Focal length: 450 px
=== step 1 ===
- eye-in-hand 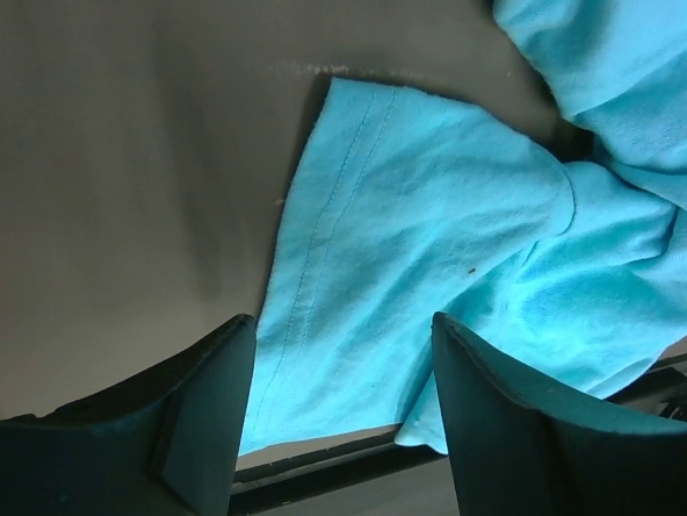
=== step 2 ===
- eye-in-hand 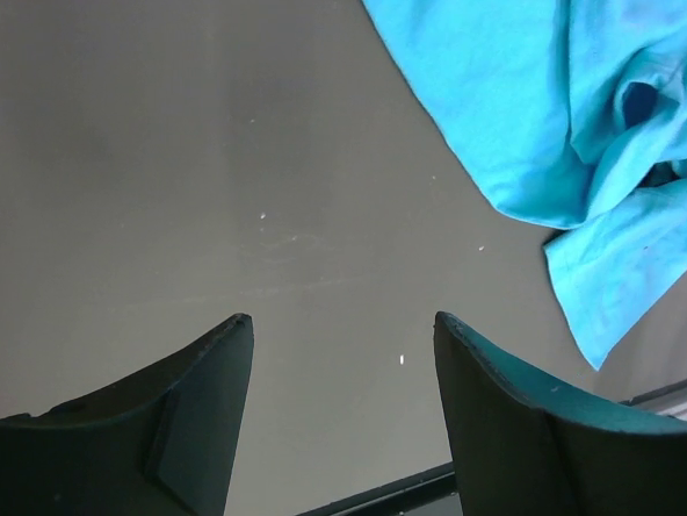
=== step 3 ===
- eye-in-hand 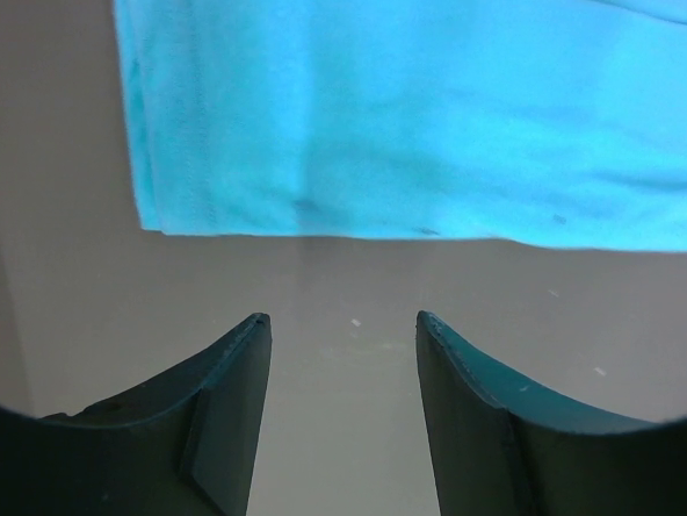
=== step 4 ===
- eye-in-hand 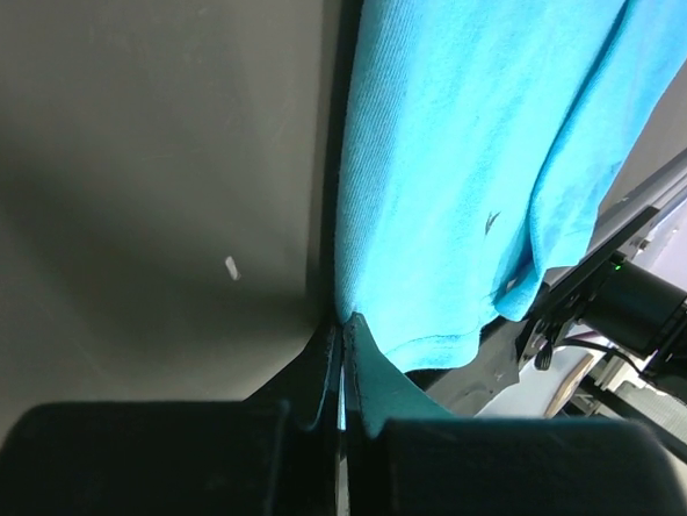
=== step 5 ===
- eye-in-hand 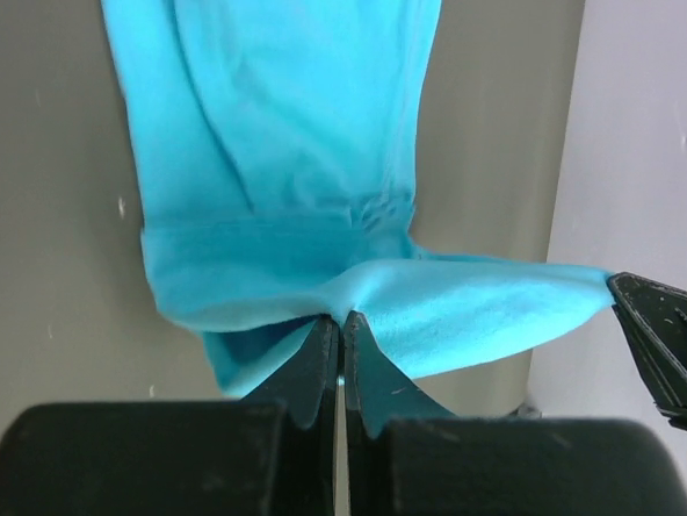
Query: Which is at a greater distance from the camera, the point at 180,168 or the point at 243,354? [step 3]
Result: point at 180,168
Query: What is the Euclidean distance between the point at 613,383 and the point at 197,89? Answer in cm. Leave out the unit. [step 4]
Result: 158.5
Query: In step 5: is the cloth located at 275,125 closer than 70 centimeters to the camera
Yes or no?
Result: yes
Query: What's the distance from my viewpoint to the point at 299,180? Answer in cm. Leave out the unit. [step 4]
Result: 10.5
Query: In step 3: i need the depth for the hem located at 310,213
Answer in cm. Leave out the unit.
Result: 18.2
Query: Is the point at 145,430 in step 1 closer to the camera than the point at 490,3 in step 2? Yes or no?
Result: yes
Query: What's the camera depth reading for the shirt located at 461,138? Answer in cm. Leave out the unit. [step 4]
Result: 13.5
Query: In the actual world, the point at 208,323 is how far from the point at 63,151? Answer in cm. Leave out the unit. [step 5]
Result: 10.6
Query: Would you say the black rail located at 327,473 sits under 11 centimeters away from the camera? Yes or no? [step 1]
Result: no
